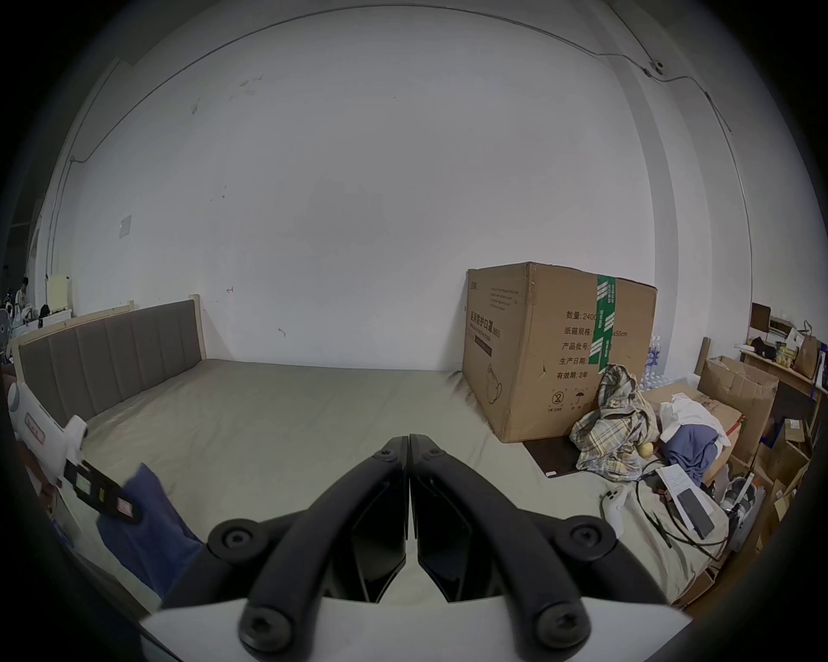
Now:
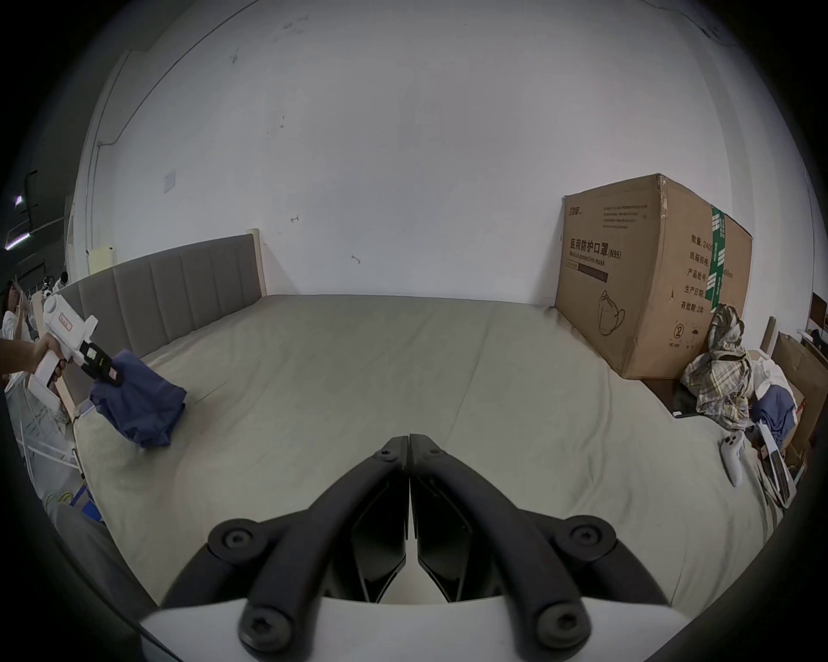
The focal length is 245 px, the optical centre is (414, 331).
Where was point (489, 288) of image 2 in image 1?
[399, 358]
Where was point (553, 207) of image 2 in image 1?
[458, 280]
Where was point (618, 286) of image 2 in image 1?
[498, 362]
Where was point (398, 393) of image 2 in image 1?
[297, 462]
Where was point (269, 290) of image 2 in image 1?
[208, 354]
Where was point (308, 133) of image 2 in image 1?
[245, 207]
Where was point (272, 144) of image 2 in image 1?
[214, 213]
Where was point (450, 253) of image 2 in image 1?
[363, 328]
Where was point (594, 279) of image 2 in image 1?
[483, 352]
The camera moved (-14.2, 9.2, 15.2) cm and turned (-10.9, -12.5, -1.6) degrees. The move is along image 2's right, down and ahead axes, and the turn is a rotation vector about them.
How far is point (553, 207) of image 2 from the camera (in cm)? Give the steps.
Same point in image 1: (458, 280)
Lens distortion: too large to triangulate
Depth ≈ 84.5 cm
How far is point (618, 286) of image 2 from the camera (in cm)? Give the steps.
Same point in image 1: (498, 362)
Lens distortion: too large to triangulate
Depth ≈ 50.7 cm
